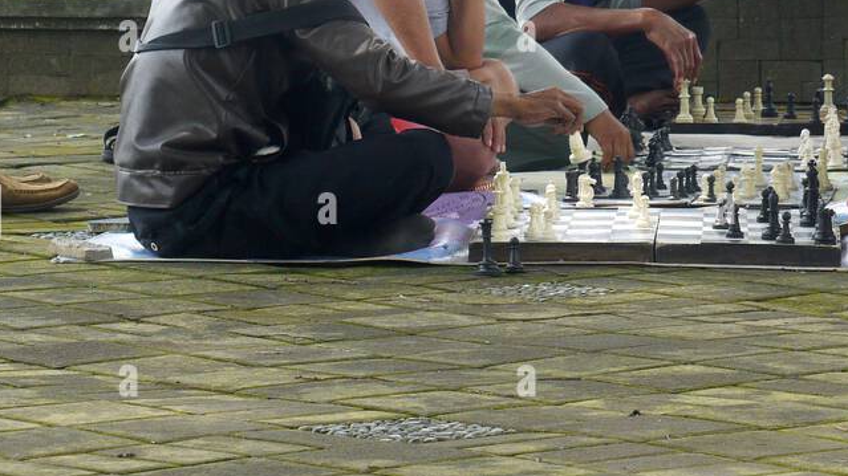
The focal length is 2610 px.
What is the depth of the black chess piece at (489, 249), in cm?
704.5
